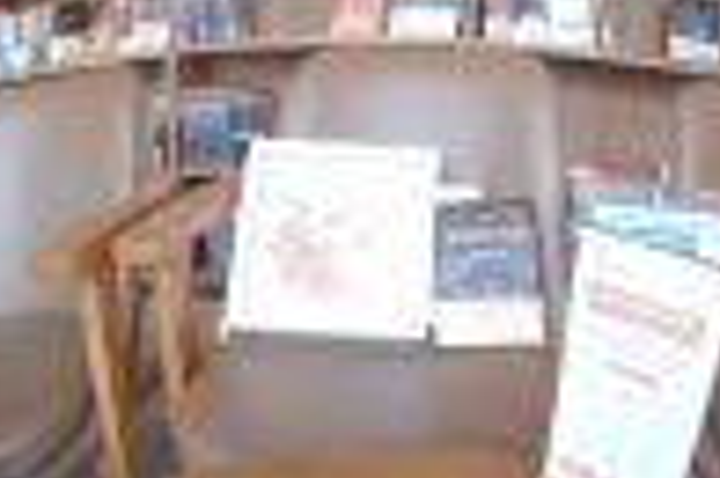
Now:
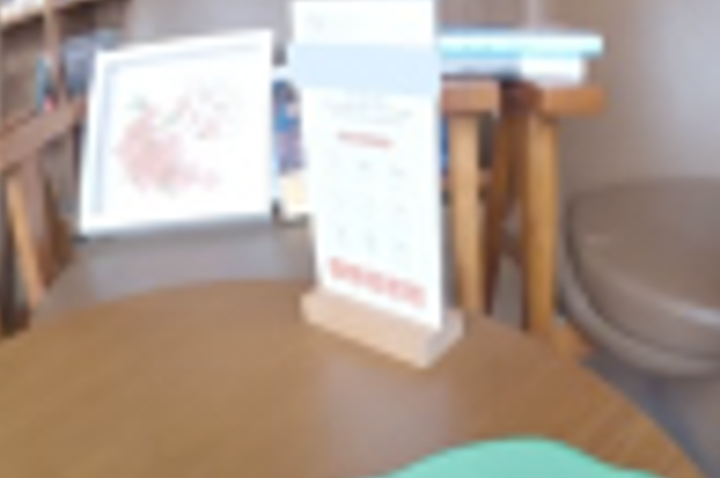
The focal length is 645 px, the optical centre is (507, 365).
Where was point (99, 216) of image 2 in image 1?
[246, 313]
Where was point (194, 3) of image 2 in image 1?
[355, 104]
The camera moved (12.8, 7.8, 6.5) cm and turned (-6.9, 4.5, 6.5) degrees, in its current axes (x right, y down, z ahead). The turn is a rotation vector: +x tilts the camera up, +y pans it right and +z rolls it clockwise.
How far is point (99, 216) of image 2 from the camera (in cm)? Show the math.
In image 1: (246, 313)
Lens distortion: too large to triangulate
Estimated depth ≈ 76.5 cm
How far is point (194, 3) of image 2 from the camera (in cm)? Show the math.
In image 1: (355, 104)
Lens distortion: too large to triangulate
Estimated depth ≈ 80.1 cm
